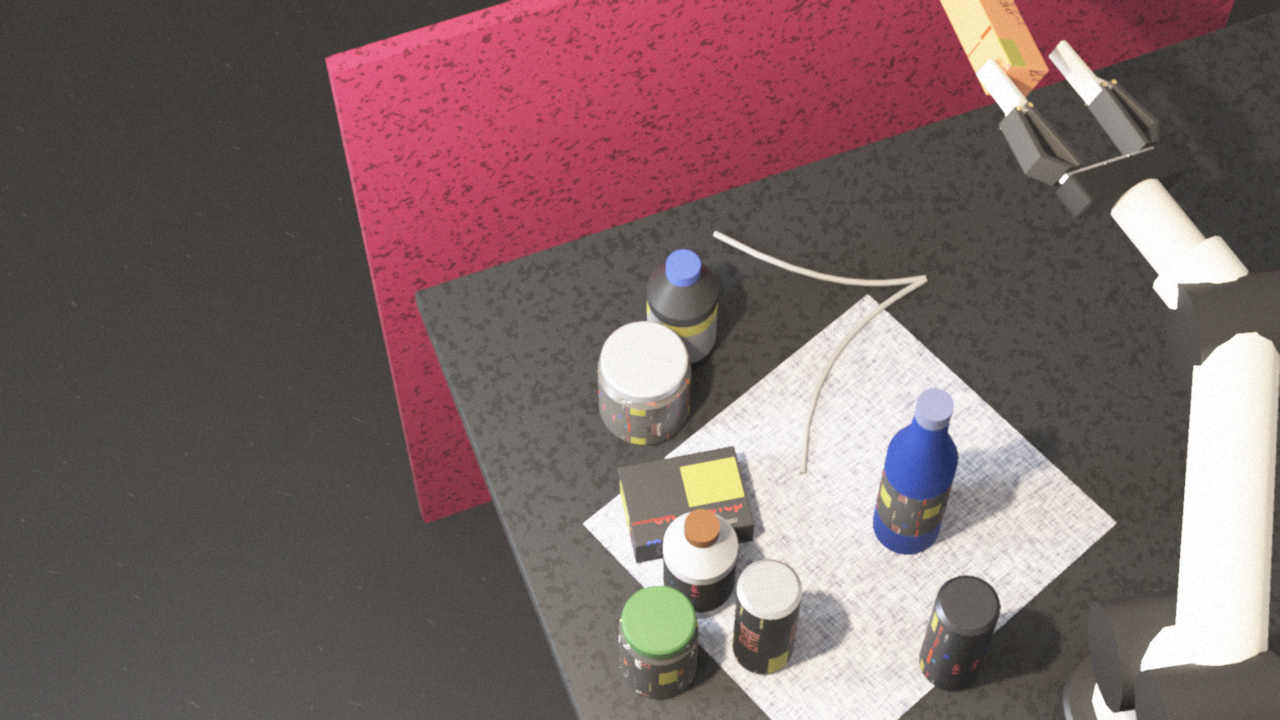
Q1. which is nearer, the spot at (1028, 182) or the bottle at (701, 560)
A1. The bottle at (701, 560).

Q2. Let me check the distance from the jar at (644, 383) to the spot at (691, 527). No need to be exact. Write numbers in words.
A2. Sixteen centimetres.

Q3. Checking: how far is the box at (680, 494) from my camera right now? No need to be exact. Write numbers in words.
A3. One hundred ninety-eight centimetres.

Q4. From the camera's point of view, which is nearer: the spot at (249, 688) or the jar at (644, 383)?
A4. The jar at (644, 383).

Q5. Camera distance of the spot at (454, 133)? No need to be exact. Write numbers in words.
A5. Two hundred twenty-five centimetres.

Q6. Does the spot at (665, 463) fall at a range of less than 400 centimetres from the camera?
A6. Yep.

